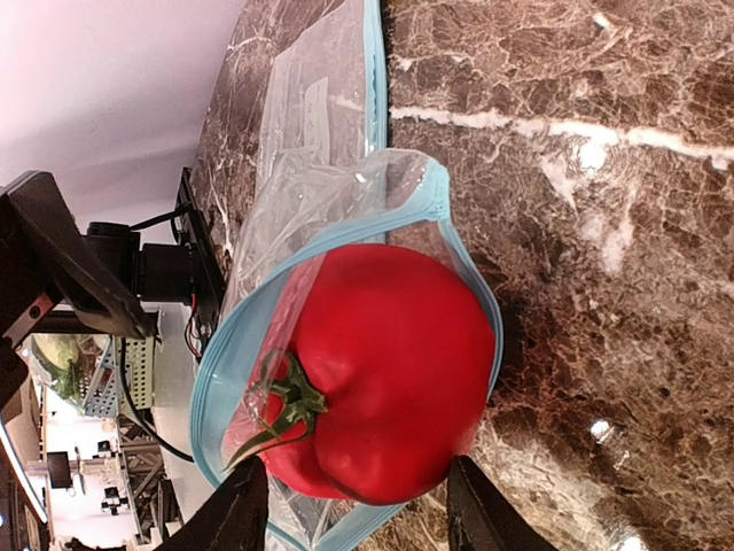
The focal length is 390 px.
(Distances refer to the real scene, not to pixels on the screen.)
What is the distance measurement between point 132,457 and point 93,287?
3.616 meters

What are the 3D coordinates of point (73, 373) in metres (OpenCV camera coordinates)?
(-0.523, 0.180, 0.583)

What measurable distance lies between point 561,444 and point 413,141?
130 mm

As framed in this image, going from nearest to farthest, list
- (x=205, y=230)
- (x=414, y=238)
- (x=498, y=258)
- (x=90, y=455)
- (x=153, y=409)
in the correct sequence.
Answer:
1. (x=498, y=258)
2. (x=414, y=238)
3. (x=205, y=230)
4. (x=153, y=409)
5. (x=90, y=455)

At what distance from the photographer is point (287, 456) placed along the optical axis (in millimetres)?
97

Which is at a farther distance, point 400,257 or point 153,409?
point 153,409

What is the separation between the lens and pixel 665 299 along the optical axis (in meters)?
0.081

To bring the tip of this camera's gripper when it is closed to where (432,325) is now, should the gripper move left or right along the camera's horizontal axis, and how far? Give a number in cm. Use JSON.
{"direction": "right", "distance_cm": 1.8}

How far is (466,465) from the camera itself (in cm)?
8.5

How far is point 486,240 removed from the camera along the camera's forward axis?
0.427 ft

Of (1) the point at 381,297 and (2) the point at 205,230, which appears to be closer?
(1) the point at 381,297

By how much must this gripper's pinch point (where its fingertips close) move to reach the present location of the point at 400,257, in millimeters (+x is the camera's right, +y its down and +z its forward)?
(11, -57, 7)

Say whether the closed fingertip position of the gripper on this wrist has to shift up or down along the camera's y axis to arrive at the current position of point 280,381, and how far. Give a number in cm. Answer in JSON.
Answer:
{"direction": "up", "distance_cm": 2.6}

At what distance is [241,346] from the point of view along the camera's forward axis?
0.096 m

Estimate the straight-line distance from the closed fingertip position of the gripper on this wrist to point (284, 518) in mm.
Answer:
180

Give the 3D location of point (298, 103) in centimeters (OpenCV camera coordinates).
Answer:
(-3.9, -11.6, 24.6)

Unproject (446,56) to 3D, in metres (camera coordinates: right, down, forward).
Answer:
(0.038, -0.092, 0.144)

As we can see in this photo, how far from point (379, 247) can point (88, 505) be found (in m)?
3.822

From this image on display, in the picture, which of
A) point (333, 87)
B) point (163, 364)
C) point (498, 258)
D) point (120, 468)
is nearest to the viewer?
point (498, 258)

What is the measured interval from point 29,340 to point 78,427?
3.191 metres

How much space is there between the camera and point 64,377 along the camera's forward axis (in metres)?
0.575

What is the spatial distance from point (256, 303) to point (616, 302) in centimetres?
9.7

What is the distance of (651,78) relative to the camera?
0.081 meters

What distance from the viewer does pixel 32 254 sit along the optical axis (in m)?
0.125

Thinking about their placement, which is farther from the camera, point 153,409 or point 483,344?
point 153,409

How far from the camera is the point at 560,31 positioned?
0.338 ft

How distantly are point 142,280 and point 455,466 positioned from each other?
354mm
